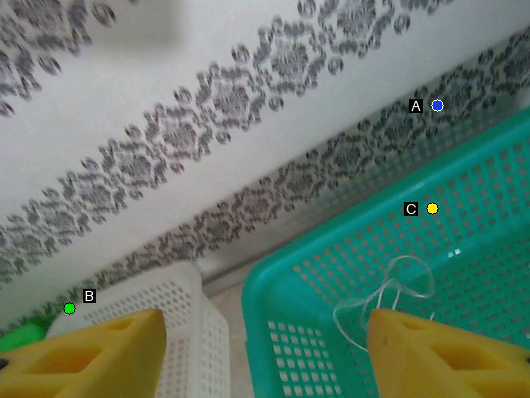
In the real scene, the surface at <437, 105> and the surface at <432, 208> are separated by 12.0 cm, point to point.
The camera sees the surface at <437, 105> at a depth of 32.5 cm.
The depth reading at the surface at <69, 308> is 42.9 cm.
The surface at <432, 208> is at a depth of 27.3 cm.
